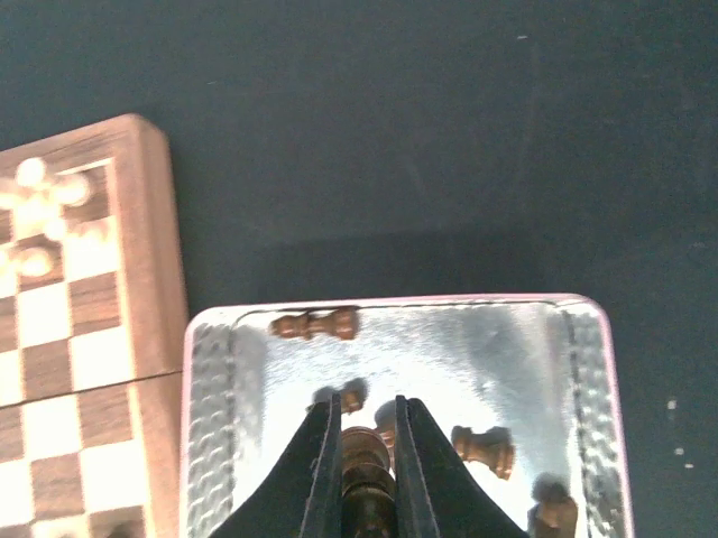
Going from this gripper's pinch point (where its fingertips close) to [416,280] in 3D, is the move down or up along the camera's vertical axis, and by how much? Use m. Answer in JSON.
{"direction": "up", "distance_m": 0.028}

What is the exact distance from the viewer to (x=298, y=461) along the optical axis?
6.5cm

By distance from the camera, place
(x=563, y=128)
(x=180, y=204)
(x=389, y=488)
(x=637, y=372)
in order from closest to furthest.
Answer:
(x=389, y=488), (x=637, y=372), (x=563, y=128), (x=180, y=204)

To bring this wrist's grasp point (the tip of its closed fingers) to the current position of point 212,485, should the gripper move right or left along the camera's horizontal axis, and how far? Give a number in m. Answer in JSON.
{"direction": "left", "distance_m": 0.069}

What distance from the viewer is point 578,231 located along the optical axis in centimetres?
21.6

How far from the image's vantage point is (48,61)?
284 mm

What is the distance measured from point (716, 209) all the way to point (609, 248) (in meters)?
0.052

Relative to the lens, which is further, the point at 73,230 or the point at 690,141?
the point at 73,230

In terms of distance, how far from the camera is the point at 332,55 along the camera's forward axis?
251 mm

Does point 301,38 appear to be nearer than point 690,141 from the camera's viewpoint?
No

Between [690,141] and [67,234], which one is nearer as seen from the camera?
[690,141]

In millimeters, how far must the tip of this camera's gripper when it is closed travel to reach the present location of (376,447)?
22

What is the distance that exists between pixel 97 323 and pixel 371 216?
153 millimetres

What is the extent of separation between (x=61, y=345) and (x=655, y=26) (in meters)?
0.349

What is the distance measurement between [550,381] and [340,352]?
10.2cm

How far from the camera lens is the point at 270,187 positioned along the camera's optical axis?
246 mm

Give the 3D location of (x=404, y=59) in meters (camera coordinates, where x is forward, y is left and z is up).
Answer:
(0.243, -0.028, 0.117)

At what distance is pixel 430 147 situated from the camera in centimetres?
23.4

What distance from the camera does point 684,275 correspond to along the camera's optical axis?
20.5 centimetres

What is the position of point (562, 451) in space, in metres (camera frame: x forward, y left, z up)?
(0.201, -0.096, -0.084)

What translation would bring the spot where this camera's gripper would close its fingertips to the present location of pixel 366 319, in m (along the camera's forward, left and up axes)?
(0.129, -0.003, 0.008)

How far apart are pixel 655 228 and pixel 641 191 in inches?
0.77

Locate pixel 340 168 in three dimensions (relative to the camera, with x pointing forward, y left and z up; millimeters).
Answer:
(241, 8, 56)

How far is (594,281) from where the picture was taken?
0.212 m

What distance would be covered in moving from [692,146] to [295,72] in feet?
0.692

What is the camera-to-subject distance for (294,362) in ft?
0.747

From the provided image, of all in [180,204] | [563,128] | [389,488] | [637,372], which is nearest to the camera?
[389,488]
